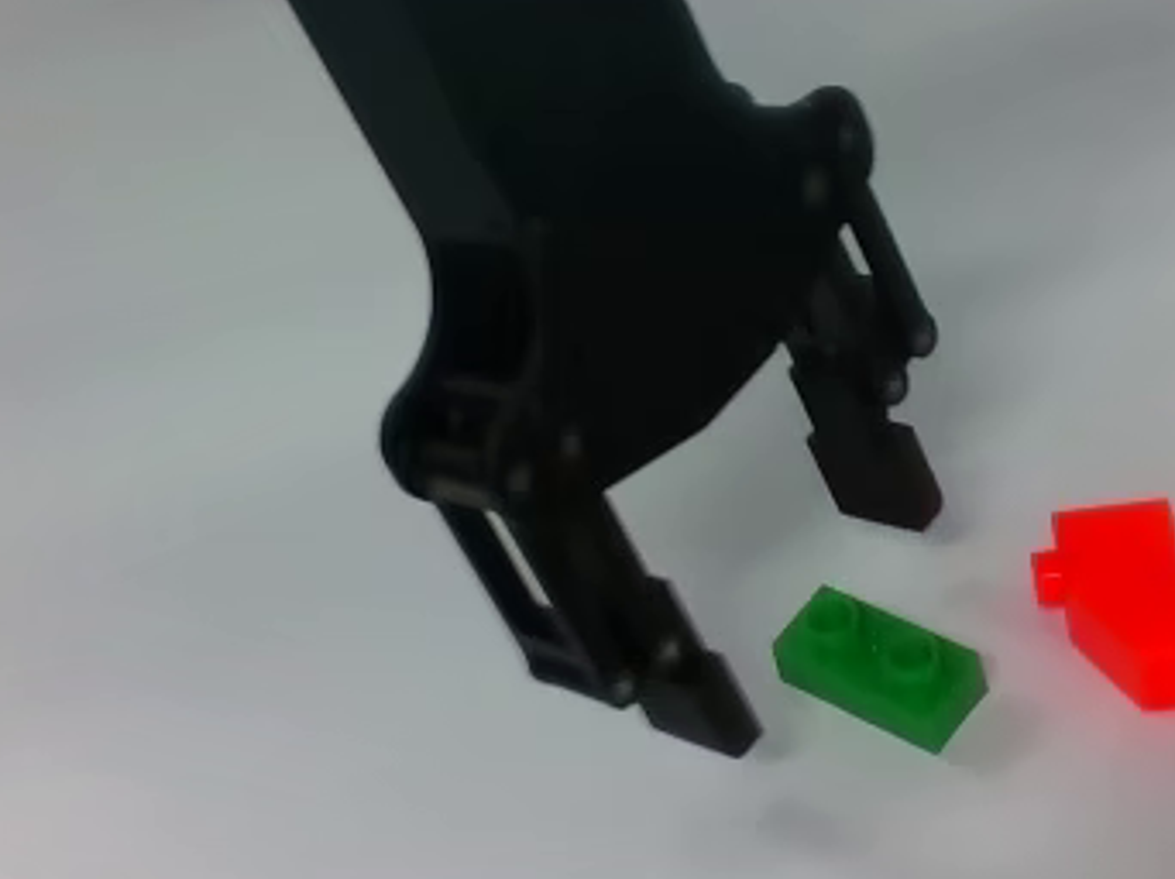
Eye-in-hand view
Going sideways from the right border of the picture to the green block near (x=881, y=667), would the path cross the red block near (x=1125, y=599)'s horizontal position? -> yes
If the green block near (x=881, y=667) and the red block near (x=1125, y=599) swapped places, would the green block near (x=881, y=667) end up farther right in the picture? -> yes
